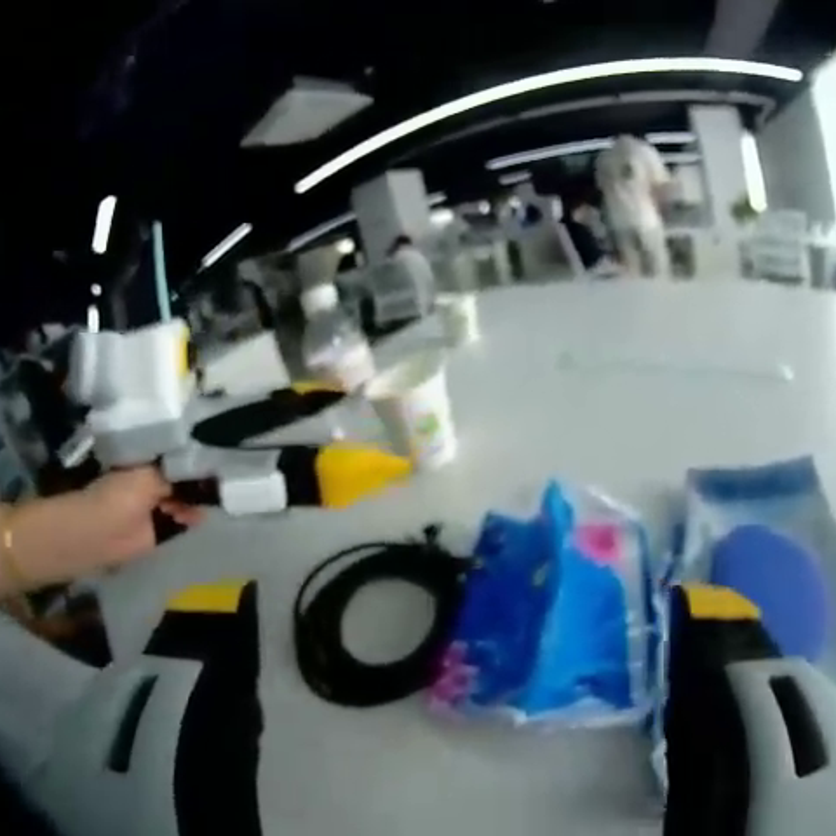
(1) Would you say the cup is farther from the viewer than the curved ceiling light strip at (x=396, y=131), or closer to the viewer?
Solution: closer
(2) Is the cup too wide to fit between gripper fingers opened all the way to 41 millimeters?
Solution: yes
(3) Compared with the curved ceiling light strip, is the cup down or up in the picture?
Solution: down
